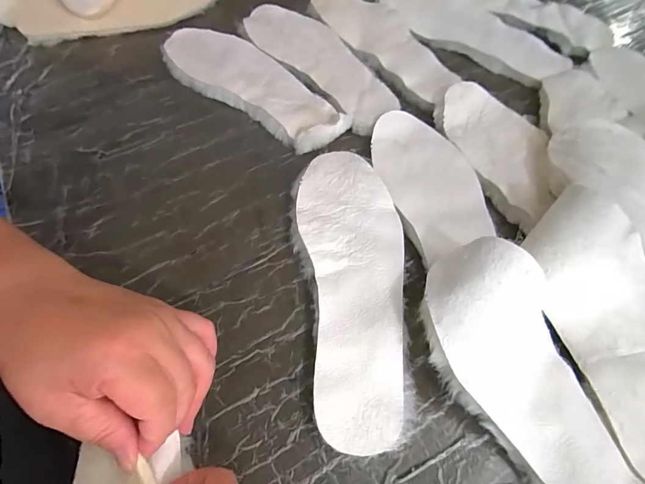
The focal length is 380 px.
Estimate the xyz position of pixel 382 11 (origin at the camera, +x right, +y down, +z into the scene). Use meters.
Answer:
(0.083, -0.317, 0.520)

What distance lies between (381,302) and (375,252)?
1.91 inches

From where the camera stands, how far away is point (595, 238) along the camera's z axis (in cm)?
28.7

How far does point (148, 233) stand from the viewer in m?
0.368

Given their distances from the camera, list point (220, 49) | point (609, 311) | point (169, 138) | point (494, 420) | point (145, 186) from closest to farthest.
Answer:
point (494, 420)
point (609, 311)
point (145, 186)
point (169, 138)
point (220, 49)

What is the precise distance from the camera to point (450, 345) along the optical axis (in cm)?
25.9

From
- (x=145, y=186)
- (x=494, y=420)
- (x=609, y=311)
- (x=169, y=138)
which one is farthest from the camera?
(x=169, y=138)

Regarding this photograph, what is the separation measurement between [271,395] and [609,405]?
244 mm

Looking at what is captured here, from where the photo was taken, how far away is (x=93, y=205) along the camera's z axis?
0.385 m

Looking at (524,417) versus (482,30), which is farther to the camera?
(482,30)

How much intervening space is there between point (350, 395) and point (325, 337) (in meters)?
0.046

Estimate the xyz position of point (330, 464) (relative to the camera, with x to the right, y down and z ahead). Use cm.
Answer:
(0.5, 15.6, 26.6)

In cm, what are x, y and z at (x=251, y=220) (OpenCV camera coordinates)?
(-7.0, -2.1, 37.5)

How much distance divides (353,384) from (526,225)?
0.715 feet

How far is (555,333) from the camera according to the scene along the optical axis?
0.992ft

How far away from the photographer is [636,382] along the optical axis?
0.272 metres

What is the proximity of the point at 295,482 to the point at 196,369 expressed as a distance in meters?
0.109

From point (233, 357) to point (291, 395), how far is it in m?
0.056

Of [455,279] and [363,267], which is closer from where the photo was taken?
[455,279]

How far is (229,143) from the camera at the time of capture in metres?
0.433

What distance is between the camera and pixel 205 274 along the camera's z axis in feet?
1.132

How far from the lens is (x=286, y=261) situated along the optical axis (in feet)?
1.161

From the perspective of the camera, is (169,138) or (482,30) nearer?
(169,138)
